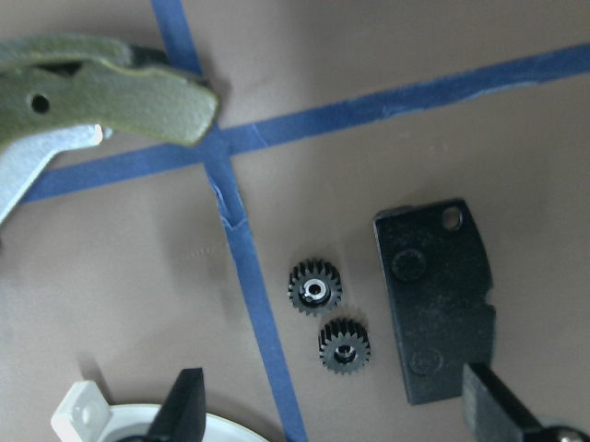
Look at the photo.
The spot at pixel (503,335) appears at a camera distance of 188 mm.
Seen from the camera, the spot at pixel (211,130) lies at a depth of 158 mm.
Along the depth axis, the spot at pixel (446,215) lies beyond the spot at pixel (14,117) by 23 mm.
In the depth comparison of the spot at pixel (153,359) and the spot at pixel (48,148), the closer one is the spot at pixel (48,148).
The spot at pixel (48,148) lies at a distance from the spot at pixel (211,130) of about 56 mm.
The camera is separated from the spot at pixel (531,192) by 166 mm.
